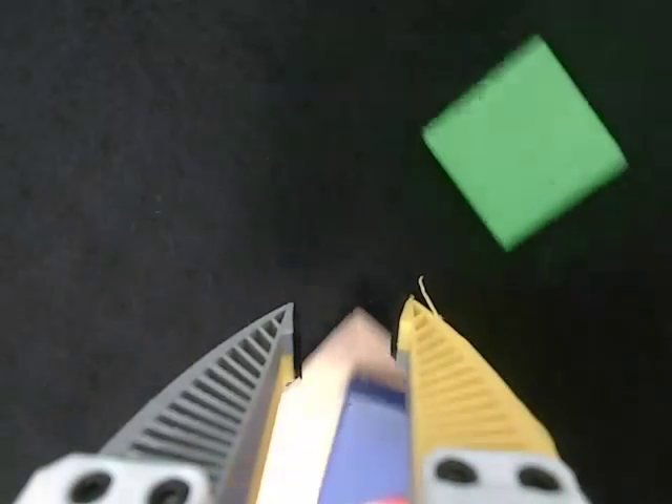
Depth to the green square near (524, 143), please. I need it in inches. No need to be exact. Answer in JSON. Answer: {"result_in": 4}
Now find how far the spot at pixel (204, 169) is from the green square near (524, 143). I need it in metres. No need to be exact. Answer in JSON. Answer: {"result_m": 0.08}
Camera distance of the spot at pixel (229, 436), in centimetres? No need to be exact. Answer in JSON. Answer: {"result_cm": 8}
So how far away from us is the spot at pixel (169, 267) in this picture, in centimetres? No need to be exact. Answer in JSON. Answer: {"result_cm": 14}
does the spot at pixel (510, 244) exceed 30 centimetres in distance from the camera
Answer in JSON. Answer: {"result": false}
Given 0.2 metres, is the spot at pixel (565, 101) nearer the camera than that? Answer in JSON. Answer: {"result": true}
